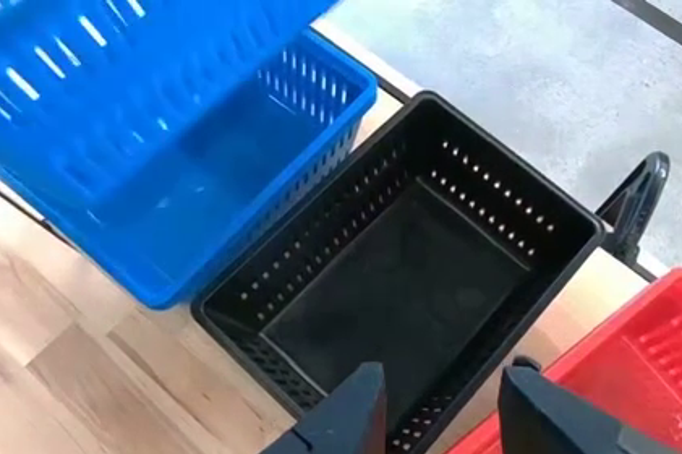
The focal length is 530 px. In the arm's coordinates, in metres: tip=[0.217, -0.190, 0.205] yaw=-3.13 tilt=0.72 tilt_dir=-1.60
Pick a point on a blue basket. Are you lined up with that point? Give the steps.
Blue basket: at (225, 180)
Spot straight below the gripper: (409, 439)
Error right in the picture: about -0.114 m
Error up in the picture: about 0.167 m
Picture right, in the arm's axes = (cos(yaw), sin(yaw)) = (cos(-3.13), sin(-3.13)) = (-1.000, -0.012)
Picture up, in the arm's axes = (-sin(yaw), cos(yaw)) = (0.012, -1.000)
Move = error right * picture right + error up * picture up = -0.114 * (-1.000, -0.012) + 0.167 * (0.012, -1.000) = (0.116, -0.166) m
Goal = tip + move = (0.217, -0.190) + (0.116, -0.166) = (0.333, -0.356) m
Length of the move = sqrt(0.116^2 + (-0.166)^2) = 0.203 m
Lined up (within 0.02 m)? 0.203 >= 0.02, so no
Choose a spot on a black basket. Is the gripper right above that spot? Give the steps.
Black basket: at (405, 276)
Spot straight below the gripper: (409, 439)
Error right in the picture: about 0.002 m
Error up in the picture: about 0.101 m
Picture right, in the arm's axes = (cos(yaw), sin(yaw)) = (cos(-3.13), sin(-3.13)) = (-1.000, -0.012)
Picture up, in the arm's axes = (-sin(yaw), cos(yaw)) = (0.012, -1.000)
Move = error right * picture right + error up * picture up = 0.002 * (-1.000, -0.012) + 0.101 * (0.012, -1.000) = (-0.001, -0.101) m
Goal = tip + move = (0.217, -0.190) + (-0.001, -0.101) = (0.216, -0.291) m
Length of the move = sqrt((-0.001)^2 + (-0.101)^2) = 0.101 m
Lined up (within 0.02 m)? 0.101 >= 0.02, so no
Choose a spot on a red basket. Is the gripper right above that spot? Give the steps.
Red basket: at (671, 365)
Spot straight below the gripper: (409, 439)
Error right in the picture: about 0.146 m
Error up in the picture: about 0.043 m
Picture right, in the arm's axes = (cos(yaw), sin(yaw)) = (cos(-3.13), sin(-3.13)) = (-1.000, -0.012)
Picture up, in the arm's axes = (-sin(yaw), cos(yaw)) = (0.012, -1.000)
Move = error right * picture right + error up * picture up = 0.146 * (-1.000, -0.012) + 0.043 * (0.012, -1.000) = (-0.145, -0.045) m
Goal = tip + move = (0.217, -0.190) + (-0.145, -0.045) = (0.072, -0.235) m
Length of the move = sqrt((-0.145)^2 + (-0.045)^2) = 0.152 m
Lined up (within 0.02 m)? 0.152 >= 0.02, so no
